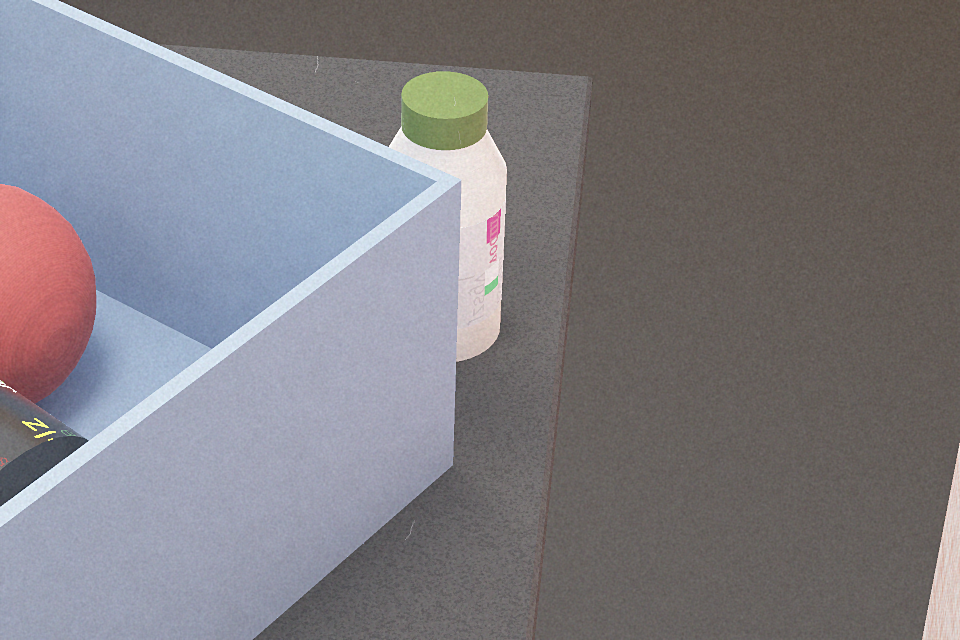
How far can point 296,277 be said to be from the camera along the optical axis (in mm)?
873

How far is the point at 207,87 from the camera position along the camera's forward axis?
852mm

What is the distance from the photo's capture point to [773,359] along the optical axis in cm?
205.9

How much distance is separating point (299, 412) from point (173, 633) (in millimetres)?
77

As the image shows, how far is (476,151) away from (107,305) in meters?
0.16

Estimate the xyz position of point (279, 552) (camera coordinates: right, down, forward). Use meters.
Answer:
(-0.063, 0.073, 0.804)

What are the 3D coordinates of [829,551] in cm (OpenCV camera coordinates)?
(25.8, 17.1, 188.2)

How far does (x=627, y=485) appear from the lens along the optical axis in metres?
1.93

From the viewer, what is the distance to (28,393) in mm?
861

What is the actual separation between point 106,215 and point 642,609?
97.2 cm

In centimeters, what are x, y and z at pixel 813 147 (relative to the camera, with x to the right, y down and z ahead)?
(30.1, -15.6, 230.2)

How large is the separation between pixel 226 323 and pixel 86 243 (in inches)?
2.66

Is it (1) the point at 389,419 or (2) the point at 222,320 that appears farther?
(2) the point at 222,320

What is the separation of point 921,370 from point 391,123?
1086mm

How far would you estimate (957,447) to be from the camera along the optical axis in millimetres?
1979

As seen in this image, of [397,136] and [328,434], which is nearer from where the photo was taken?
[328,434]

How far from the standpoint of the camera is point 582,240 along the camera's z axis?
85.80 inches

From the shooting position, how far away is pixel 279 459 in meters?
0.78

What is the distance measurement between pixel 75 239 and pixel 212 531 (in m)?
0.15

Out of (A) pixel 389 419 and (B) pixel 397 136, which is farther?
(B) pixel 397 136

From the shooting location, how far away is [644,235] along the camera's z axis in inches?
86.13
